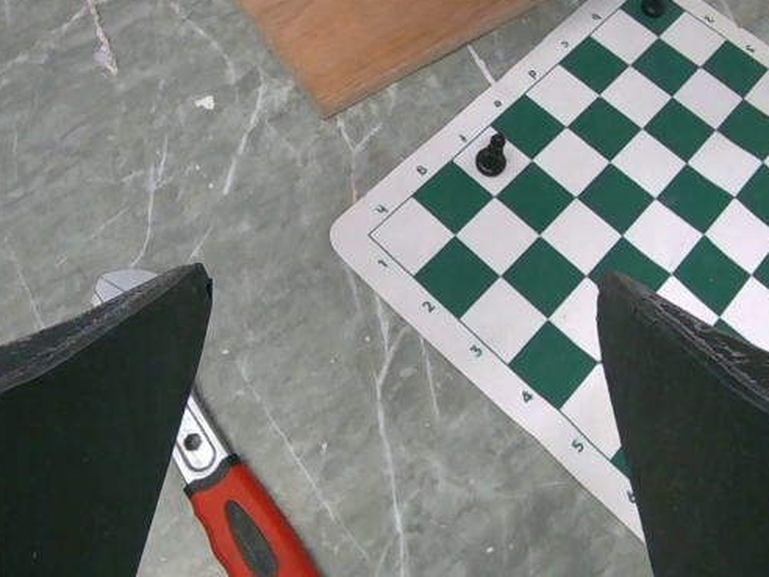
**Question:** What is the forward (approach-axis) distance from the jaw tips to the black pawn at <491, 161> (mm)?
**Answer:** 212 mm

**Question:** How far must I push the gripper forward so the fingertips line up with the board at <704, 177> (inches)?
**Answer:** 8.4 in

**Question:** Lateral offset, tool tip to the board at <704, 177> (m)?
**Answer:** right: 0.185 m

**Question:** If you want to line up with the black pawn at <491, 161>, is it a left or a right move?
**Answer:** right

